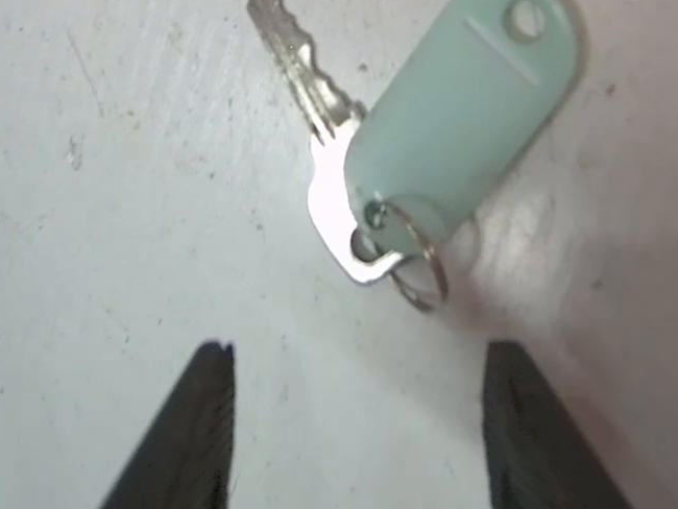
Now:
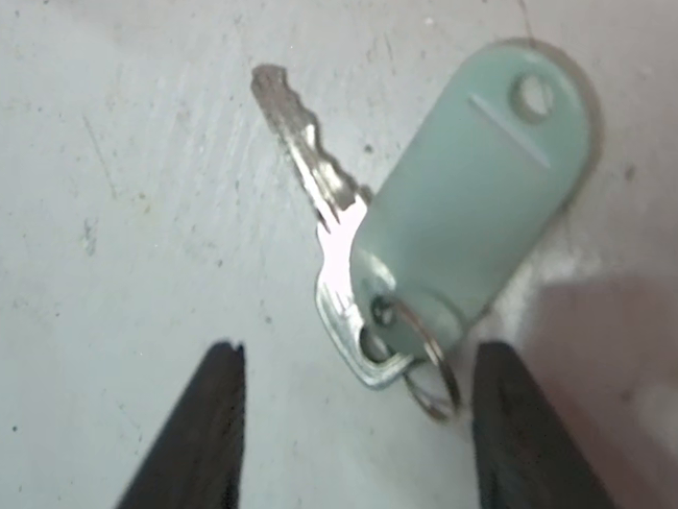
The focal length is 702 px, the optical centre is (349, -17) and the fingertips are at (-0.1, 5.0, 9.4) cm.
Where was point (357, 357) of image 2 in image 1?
[347, 258]
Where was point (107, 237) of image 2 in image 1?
[94, 152]
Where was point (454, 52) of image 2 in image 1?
out of view
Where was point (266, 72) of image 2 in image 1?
out of view
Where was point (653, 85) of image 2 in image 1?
[636, 9]
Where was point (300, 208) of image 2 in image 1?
[294, 123]
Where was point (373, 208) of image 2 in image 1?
[367, 123]
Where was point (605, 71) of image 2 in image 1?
out of view
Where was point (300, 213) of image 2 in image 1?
[294, 128]
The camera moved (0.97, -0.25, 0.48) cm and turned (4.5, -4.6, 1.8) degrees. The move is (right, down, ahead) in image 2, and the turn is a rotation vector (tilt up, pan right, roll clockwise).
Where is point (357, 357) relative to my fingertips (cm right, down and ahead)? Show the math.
Match in image 1: (347, 258)
Lens distortion: small
Corrected for the turn = (347, 258) rotated by (-4.5, 4.6, -1.8) degrees = (414, 324)
Shift in x = 414 − 357 = 57 px
Pixels from centre = 414 − 349 = 65 px
Depth = (focal length × move right − pixels from centre × move ahead) ÷ shift = (702 × 0.97 − 65 × 0.48) ÷ 57 = (680.94 − 31.2) ÷ 57 = 649.74 ÷ 57 = 11.4 cm
Right of the camera ≈ 0.1 cm
Down from the camera ≈ 5.7 cm
From the fingertips = (right, down, depth) − fingertips = (0.1, 5.7, 11.4) − (-0.1, 5.0, 9.4) = (0.2, 0.7, 2.0) cm
Between the fingers? maybe
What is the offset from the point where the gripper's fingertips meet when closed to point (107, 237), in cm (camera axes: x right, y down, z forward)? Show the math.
Match in image 1: (94, 152)
Lens distortion: small
Corrected for the turn = (94, 152) rotated by (-4.5, 4.6, -1.8) degrees = (157, 214)
Shift in x = 157 − 107 = 50 px
Pixels from centre = 157 − 349 = -192 px
Depth = (focal length × move right − pixels from centre × move ahead) ÷ shift = (702 × 0.97 − (-192) × 0.48) ÷ 50 = (680.94 − (-92.16)) ÷ 50 = 773.1 ÷ 50 = 15.5 cm
Right of the camera ≈ -5.3 cm
Down from the camera ≈ 5.2 cm
From the fingertips = (right, down, depth) − fingertips = (-5.3, 5.2, 15.5) − (-0.1, 5.0, 9.4) = (-5.2, 0.2, 6.1) cm
Between the fingers? no
